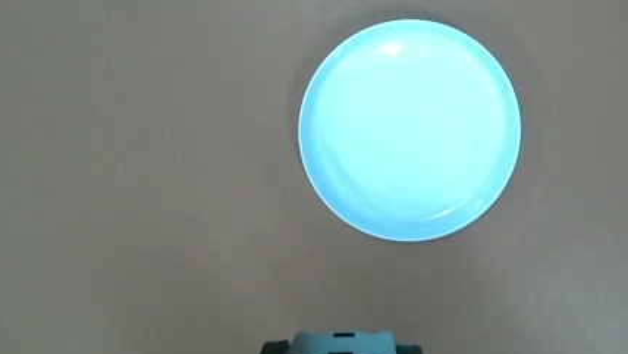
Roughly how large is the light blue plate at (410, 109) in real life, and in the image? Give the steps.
Physical span ≈ 18.5 cm
Opposite edges: (331, 208), (488, 51)
Span in pixels = √((488 - 331)² + (208 - 51)²) = 222 px
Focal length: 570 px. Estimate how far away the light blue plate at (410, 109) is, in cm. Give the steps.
Distance from the camera = focal length · physical span / span in pixels = 570 · 18.5 / 222 = 47.5 cm
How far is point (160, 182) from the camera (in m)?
0.497
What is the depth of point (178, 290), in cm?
51.4
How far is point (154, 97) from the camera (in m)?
0.484
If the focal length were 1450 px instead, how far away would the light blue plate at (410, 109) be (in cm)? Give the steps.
Distance from the camera = focal length · physical span / span in pixels = 1450 · 18.5 / 222 = 120.8 cm
